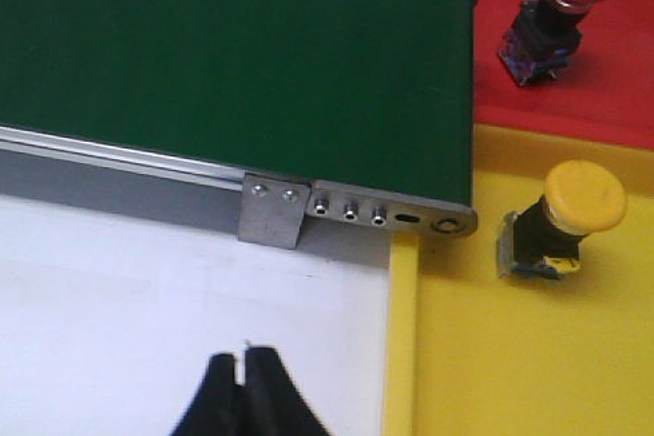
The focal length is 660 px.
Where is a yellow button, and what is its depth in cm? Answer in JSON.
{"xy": [585, 197], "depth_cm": 31.3}
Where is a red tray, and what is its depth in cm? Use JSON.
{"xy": [611, 94], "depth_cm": 43.9}
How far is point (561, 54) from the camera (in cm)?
41.3
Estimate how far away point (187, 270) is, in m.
0.366
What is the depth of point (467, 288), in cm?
36.9
